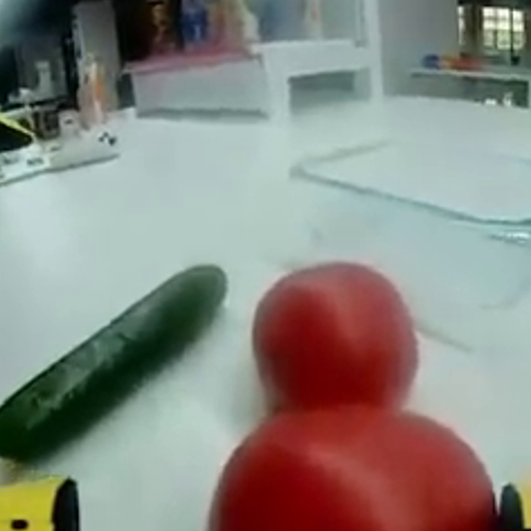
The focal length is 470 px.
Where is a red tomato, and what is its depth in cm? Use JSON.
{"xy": [336, 343], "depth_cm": 16.4}
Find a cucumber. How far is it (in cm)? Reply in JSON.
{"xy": [57, 406], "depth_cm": 17.6}
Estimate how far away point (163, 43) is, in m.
1.36
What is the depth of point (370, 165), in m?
0.38
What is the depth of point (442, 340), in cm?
23.3
